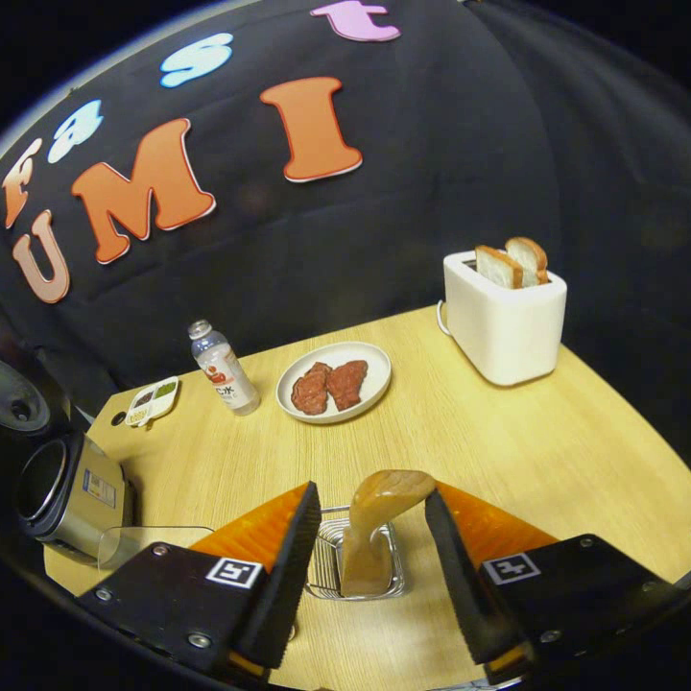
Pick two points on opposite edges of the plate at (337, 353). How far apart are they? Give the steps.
True span ≈ 19.5 cm
Edges: (278, 401), (390, 364)
Span in pixels = sqrt((390 - 278)^2 + (401 - 364)^2) = 118 px
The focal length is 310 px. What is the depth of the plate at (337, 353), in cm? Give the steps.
Depth = focal length * true span / span in pixels = 310 * 19.5 / 118 = 51.2 cm
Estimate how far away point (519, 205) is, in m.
0.556
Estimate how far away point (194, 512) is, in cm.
32.0
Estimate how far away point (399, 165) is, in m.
0.492
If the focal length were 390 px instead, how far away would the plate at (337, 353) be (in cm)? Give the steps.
Depth = focal length * true span / span in pixels = 390 * 19.5 / 118 = 64.4 cm
